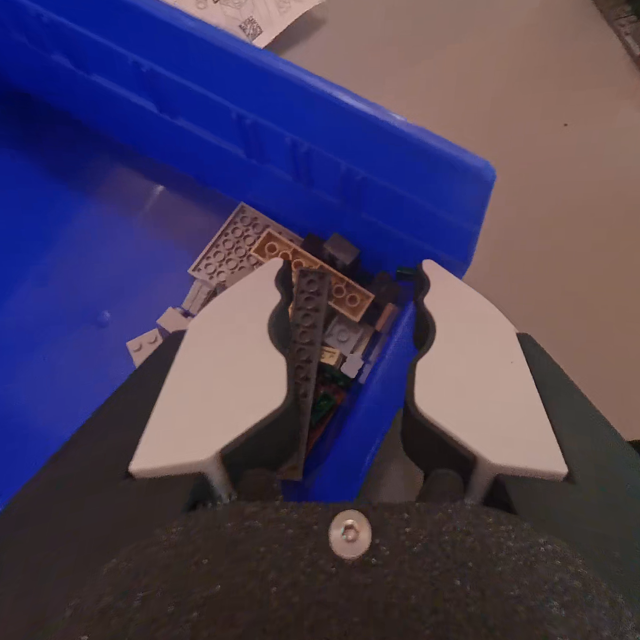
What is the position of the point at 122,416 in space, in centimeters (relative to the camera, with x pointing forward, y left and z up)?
(7.5, 3.7, -1.8)

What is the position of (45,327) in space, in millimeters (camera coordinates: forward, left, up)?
(201, 139, -2)

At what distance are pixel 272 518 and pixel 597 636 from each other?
41mm

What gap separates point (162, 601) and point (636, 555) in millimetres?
64

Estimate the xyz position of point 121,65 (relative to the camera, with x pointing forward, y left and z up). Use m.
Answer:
(0.144, 0.079, 0.103)

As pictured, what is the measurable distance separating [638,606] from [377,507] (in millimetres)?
35

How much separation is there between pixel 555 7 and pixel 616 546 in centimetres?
32.3

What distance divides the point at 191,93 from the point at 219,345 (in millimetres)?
106

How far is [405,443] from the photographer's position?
0.077 metres

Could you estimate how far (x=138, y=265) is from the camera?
7.99 inches

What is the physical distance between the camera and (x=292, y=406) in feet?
0.246

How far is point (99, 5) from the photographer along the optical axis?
11.9 centimetres

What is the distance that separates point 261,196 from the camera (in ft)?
0.590

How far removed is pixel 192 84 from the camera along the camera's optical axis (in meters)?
0.130

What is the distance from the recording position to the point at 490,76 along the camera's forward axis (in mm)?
209

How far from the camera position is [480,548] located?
4.9 cm

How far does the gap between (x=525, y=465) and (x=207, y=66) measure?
0.475 feet

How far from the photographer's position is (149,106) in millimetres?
160
